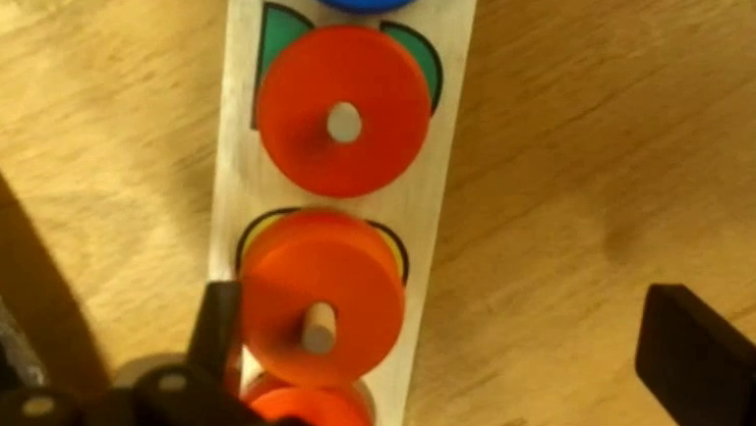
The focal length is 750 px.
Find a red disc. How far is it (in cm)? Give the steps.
Location: (348, 71)
Endpoints: (282, 171), (404, 49)
Apparent size = sqrt((404 - 282)**2 + (171 - 49)**2) = 173 px
Actual size ~ 3.7 cm
Distance from the camera = focal length * actual size / apparent size = 750 * 3.7 / 173 = 16.0 cm
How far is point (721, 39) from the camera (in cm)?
17.9
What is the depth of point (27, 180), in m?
0.19
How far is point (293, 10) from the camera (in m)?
0.16
